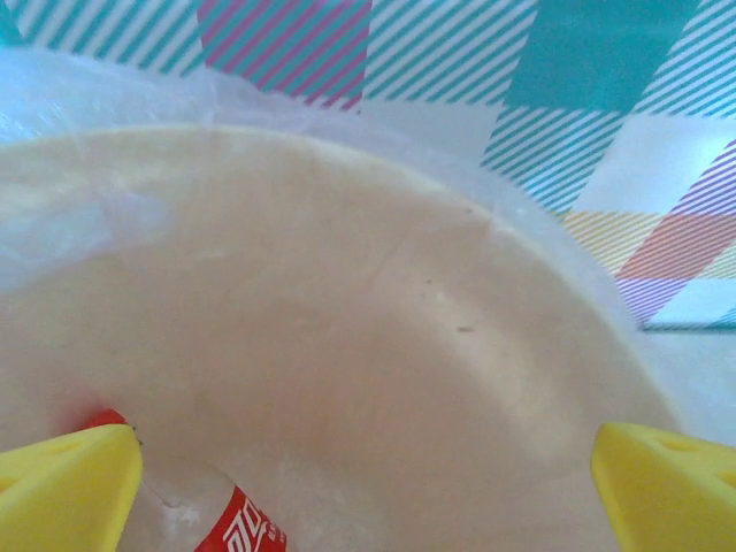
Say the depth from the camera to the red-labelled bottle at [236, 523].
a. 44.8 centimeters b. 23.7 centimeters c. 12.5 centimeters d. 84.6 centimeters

b. 23.7 centimeters

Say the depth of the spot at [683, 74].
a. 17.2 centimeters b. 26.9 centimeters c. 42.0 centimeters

b. 26.9 centimeters

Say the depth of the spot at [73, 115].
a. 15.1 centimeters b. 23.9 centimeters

a. 15.1 centimeters

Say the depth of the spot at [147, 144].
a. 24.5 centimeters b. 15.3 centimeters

b. 15.3 centimeters

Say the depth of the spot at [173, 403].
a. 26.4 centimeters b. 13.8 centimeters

a. 26.4 centimeters

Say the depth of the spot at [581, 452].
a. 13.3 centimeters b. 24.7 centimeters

a. 13.3 centimeters

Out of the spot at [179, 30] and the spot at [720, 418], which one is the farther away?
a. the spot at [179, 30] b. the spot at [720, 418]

b. the spot at [720, 418]

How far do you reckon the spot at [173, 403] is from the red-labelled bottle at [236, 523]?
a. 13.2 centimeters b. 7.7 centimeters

b. 7.7 centimeters

